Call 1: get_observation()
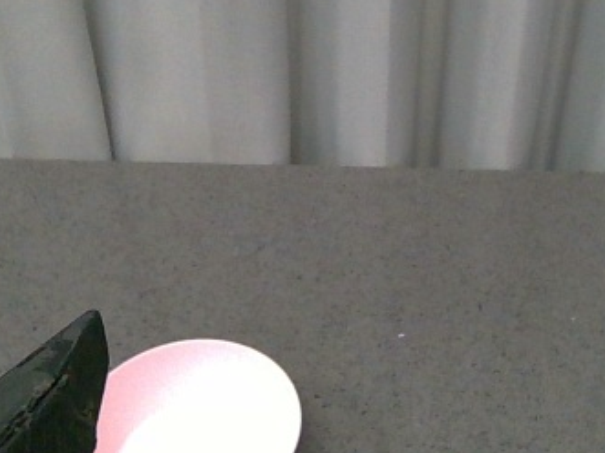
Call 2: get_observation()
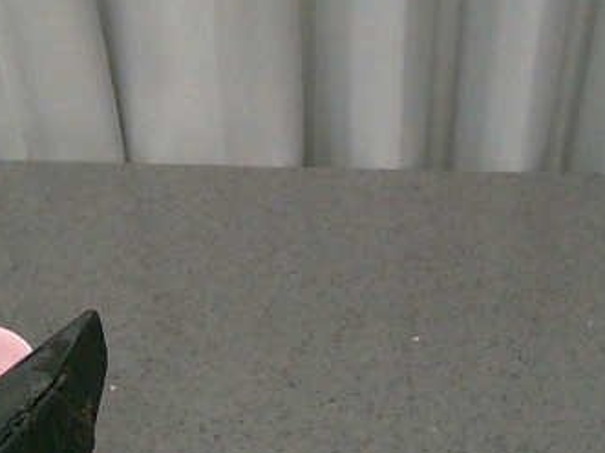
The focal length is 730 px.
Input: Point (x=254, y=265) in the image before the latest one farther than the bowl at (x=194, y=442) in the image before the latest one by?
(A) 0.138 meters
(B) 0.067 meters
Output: (A) 0.138 meters
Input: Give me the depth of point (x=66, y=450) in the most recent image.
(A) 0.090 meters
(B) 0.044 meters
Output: (A) 0.090 meters
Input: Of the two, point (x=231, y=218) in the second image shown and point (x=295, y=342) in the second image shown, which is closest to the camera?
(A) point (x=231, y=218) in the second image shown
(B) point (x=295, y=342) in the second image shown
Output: (B) point (x=295, y=342) in the second image shown
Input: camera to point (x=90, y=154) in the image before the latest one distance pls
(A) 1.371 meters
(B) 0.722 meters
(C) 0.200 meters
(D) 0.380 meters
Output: (B) 0.722 meters
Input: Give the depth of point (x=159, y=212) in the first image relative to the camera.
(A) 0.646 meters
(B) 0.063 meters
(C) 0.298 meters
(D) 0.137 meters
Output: (A) 0.646 meters
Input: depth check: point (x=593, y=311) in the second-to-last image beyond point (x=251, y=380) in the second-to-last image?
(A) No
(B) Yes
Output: (B) Yes
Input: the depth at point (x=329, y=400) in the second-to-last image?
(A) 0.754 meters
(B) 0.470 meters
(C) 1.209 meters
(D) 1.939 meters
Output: (B) 0.470 meters
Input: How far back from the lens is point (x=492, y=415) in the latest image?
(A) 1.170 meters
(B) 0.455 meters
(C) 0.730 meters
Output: (B) 0.455 meters
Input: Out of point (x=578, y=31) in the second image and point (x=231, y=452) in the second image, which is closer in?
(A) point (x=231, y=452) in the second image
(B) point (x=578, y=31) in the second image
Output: (A) point (x=231, y=452) in the second image
